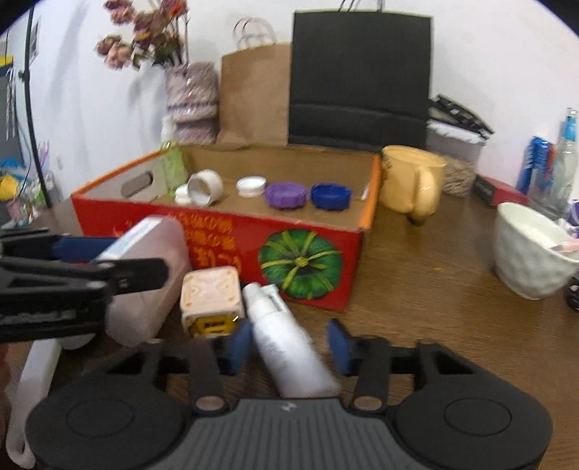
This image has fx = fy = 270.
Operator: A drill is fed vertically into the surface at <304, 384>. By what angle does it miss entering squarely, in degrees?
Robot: 11
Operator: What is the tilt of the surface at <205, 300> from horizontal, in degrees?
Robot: 1
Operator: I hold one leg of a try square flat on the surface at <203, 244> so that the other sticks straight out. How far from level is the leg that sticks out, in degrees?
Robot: 2
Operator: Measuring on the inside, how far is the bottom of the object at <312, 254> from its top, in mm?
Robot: 69
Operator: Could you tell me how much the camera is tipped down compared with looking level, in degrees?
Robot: 30
